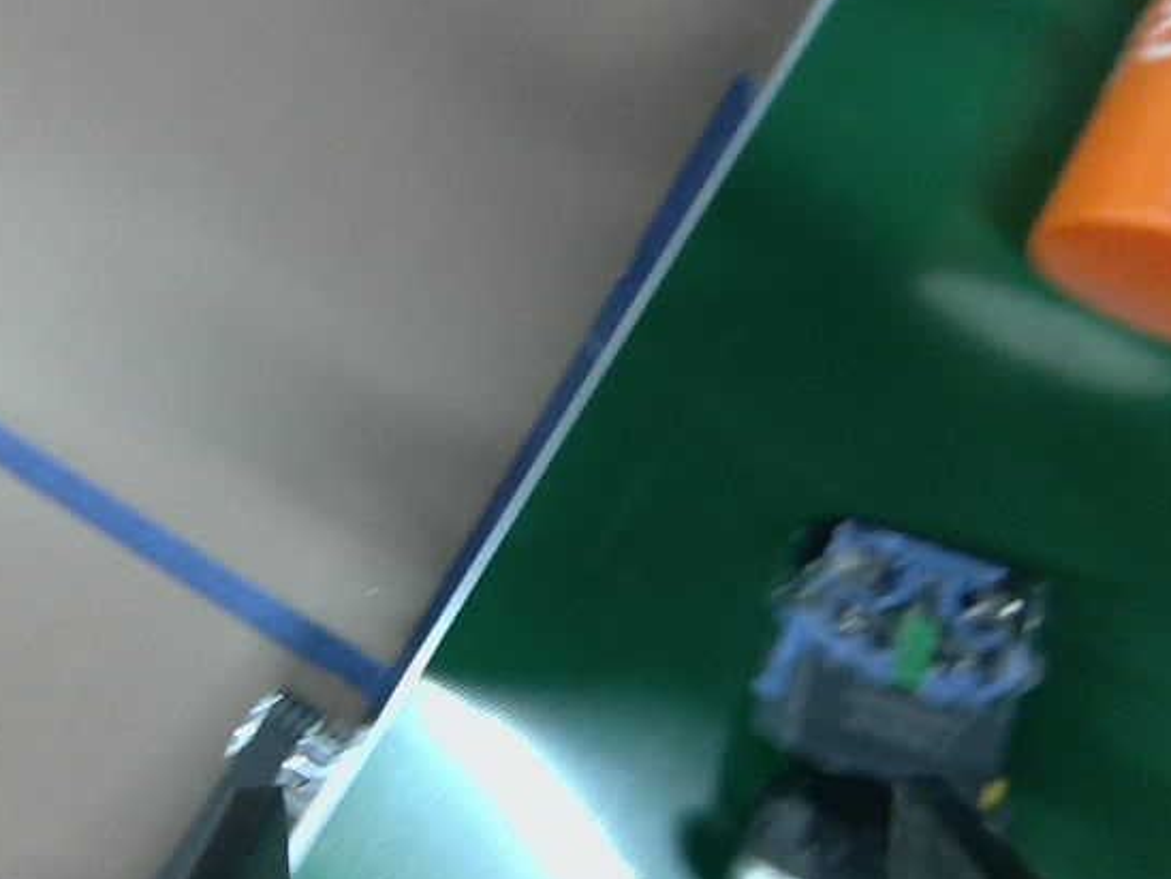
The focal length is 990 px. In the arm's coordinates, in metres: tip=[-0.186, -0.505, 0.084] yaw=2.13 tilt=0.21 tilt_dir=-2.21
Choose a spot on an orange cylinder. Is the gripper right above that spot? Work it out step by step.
Orange cylinder: at (1107, 229)
Where the gripper would land: (582, 770)
Offset right in the picture ≈ 0.090 m
Offset up in the picture ≈ 0.092 m
Picture right, in the arm's axes = (cos(yaw), sin(yaw)) = (cos(2.13), sin(2.13)) = (-0.531, 0.848)
Picture up, in the arm's axes = (-sin(yaw), cos(yaw)) = (-0.848, -0.531)
Move = offset right × picture right + offset up × picture up = 0.090 × (-0.531, 0.848) + 0.092 × (-0.848, -0.531) = (-0.126, 0.027) m
Target = tip + move = (-0.186, -0.505) + (-0.126, 0.027) = (-0.312, -0.478) m
Length of the move = √((-0.126)² + 0.027²) = 0.129 m
Lined up (within 0.02 m)? 0.129 ≥ 0.02, so no
